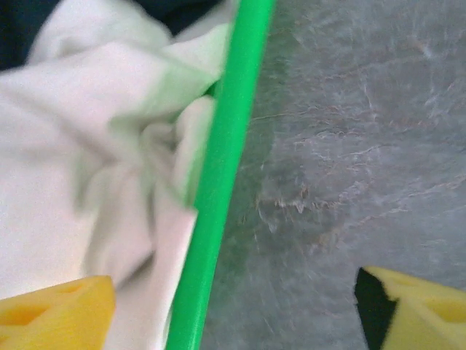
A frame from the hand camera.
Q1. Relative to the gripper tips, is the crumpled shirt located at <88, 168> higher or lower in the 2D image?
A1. higher

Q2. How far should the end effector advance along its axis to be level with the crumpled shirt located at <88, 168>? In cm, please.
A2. 6.7 cm

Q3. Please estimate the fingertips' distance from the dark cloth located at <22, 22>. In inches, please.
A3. 8.5 in

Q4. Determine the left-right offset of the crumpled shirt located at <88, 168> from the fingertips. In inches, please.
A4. left: 3.0 in

